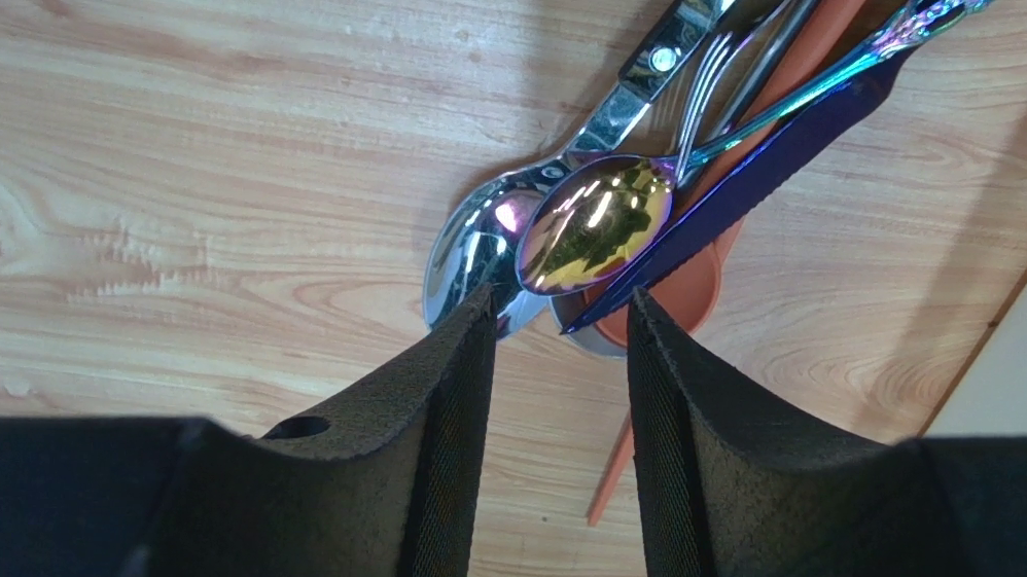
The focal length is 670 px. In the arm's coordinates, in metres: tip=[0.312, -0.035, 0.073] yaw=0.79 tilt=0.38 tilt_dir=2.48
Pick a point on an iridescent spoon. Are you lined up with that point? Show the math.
Iridescent spoon: at (596, 224)
Going straight down, the gripper lands at: (569, 208)
Error right in the picture ≈ 0.008 m
Error up in the picture ≈ -0.005 m
Picture right, in the arm's axes = (cos(yaw), sin(yaw)) = (cos(0.79), sin(0.79)) = (0.704, 0.710)
Picture up, in the arm's axes = (-sin(yaw), cos(yaw)) = (-0.710, 0.704)
Move = error right · picture right + error up · picture up = 0.008 · (0.704, 0.710) + (-0.005) · (-0.710, 0.704) = (0.009, 0.002) m
Goal = tip + move = (0.312, -0.035) + (0.009, 0.002) = (0.321, -0.033) m
Distance to move = √(0.009² + 0.002²) = 0.009 m
Lined up (within 0.02 m)? 0.009 < 0.02, so yes
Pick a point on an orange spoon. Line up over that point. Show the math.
Orange spoon: at (688, 289)
Going straight down, the gripper lands at: (569, 208)
Error right in the picture ≈ 0.037 m
Error up in the picture ≈ -0.031 m
Picture right, in the arm's axes = (cos(yaw), sin(yaw)) = (cos(0.79), sin(0.79)) = (0.704, 0.710)
Picture up, in the arm's axes = (-sin(yaw), cos(yaw)) = (-0.710, 0.704)
Move = error right · picture right + error up · picture up = 0.037 · (0.704, 0.710) + (-0.031) · (-0.710, 0.704) = (0.048, 0.004) m
Goal = tip + move = (0.312, -0.035) + (0.048, 0.004) = (0.360, -0.031) m
Distance to move = √(0.048² + 0.004²) = 0.048 m
Lined up before moving (within 0.02 m)? 0.048 ≥ 0.02, so no
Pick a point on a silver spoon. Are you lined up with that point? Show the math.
Silver spoon: at (468, 265)
Going straight down, the gripper lands at: (569, 208)
Error right in the picture ≈ -0.030 m
Error up in the picture ≈ -0.020 m
Picture right, in the arm's axes = (cos(yaw), sin(yaw)) = (cos(0.79), sin(0.79)) = (0.704, 0.710)
Picture up, in the arm's axes = (-sin(yaw), cos(yaw)) = (-0.710, 0.704)
Move = error right · picture right + error up · picture up = -0.030 · (0.704, 0.710) + (-0.020) · (-0.710, 0.704) = (-0.007, -0.035) m
Goal = tip + move = (0.312, -0.035) + (-0.007, -0.035) = (0.305, -0.070) m
Distance to move = √((-0.007)² + (-0.035)²) = 0.036 m
Lined up (within 0.02 m)? 0.036 ≥ 0.02, so no
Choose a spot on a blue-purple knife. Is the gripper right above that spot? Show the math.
Blue-purple knife: at (777, 158)
Going straight down, the gripper lands at: (569, 208)
Error right in the picture ≈ 0.057 m
Error up in the picture ≈ 0.015 m
Picture right, in the arm's axes = (cos(yaw), sin(yaw)) = (cos(0.79), sin(0.79)) = (0.704, 0.710)
Picture up, in the arm's axes = (-sin(yaw), cos(yaw)) = (-0.710, 0.704)
Move = error right · picture right + error up · picture up = 0.057 · (0.704, 0.710) + 0.015 · (-0.710, 0.704) = (0.029, 0.051) m
Goal = tip + move = (0.312, -0.035) + (0.029, 0.051) = (0.341, 0.016) m
Distance to move = √(0.029² + 0.051²) = 0.059 m
Lined up (within 0.02 m)? 0.059 ≥ 0.02, so no
